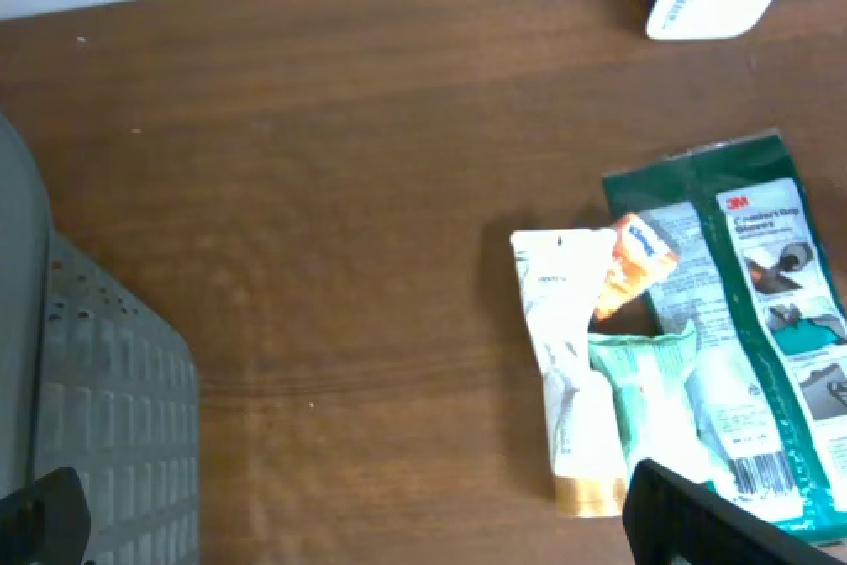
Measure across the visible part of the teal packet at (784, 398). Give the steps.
True size ≈ 30.6 cm
Edge pixels: (693, 151), (837, 539)
Size in pixels = √((837 − 693)² + (539 − 151)²) = 414 px
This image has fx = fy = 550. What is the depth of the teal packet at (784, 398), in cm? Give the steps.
Distance = focal length × true size ÷ size in pixels = 550 × 30.6 ÷ 414 = 40.7 cm
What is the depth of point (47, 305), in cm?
18.0
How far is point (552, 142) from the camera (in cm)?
47.3
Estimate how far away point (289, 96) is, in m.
0.51
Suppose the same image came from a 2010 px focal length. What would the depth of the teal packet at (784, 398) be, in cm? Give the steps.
Distance = focal length × true size ÷ size in pixels = 2010 × 30.6 ÷ 414 = 148.6 cm
